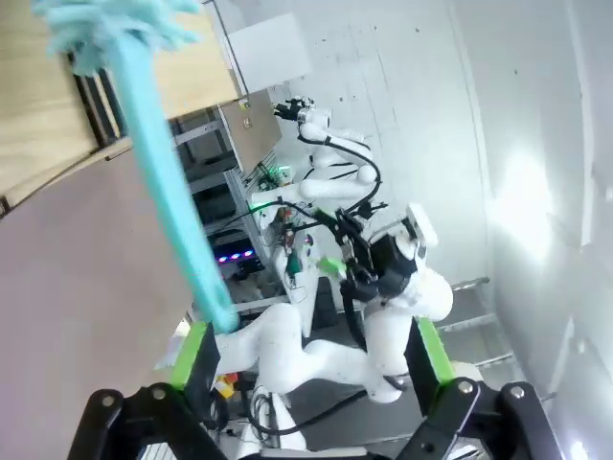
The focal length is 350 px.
the depth at the surface at <549, 254> (cm)? No need to be exact. Spell it out. Answer: Two hundred seventeen centimetres.
the depth at the surface at <362, 423> (cm)? No need to be exact. Spell it out. Answer: Two hundred eighty centimetres.
the depth at the surface at <413, 169> (cm)? No need to be exact. Spell it out. Answer: Three hundred thirty centimetres.
the depth at the surface at <220, 404> (cm)? No need to be exact. Spell it out. Answer: One hundred eight centimetres.
the depth at the surface at <373, 95> (cm)? No need to be exact. Spell it out. Answer: Three hundred three centimetres.
the depth at the surface at <246, 100> (cm)? No need to be exact. Spell it out. Answer: Two hundred centimetres.
What's the range from the camera to the surface at <395, 414> (cm)? No need to be exact. Spell it out. Answer: Two hundred seventy-seven centimetres.
